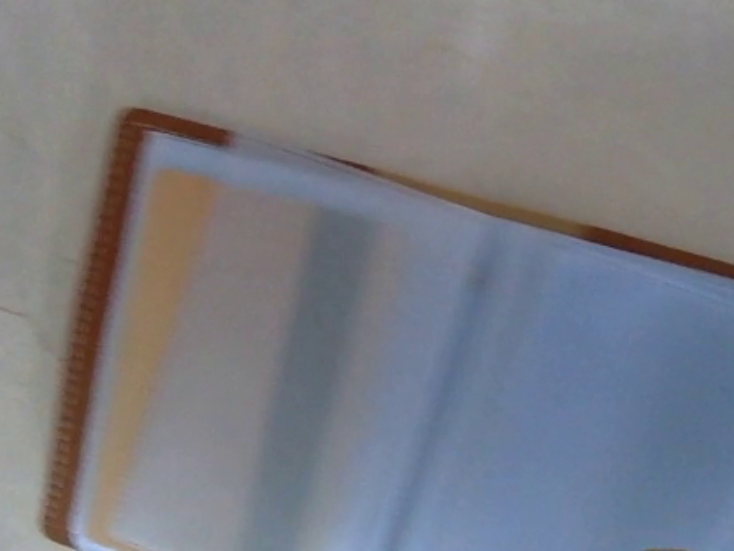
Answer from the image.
> Length of the straight line joining the spot at (x=589, y=146) and the yellowish credit card at (x=164, y=350) in cm? Return JSON.
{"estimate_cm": 10.0}
> Quick one: depth of the card holder at (x=452, y=471) in cm? Return JSON.
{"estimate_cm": 14.0}
> Can you tell how far the spot at (x=215, y=276) is from the camera in cm? Return JSON.
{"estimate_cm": 14.8}
> Which one is less deep in the scene, the spot at (x=676, y=113) or the spot at (x=53, y=116)? Return JSON.
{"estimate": "spot at (x=676, y=113)"}
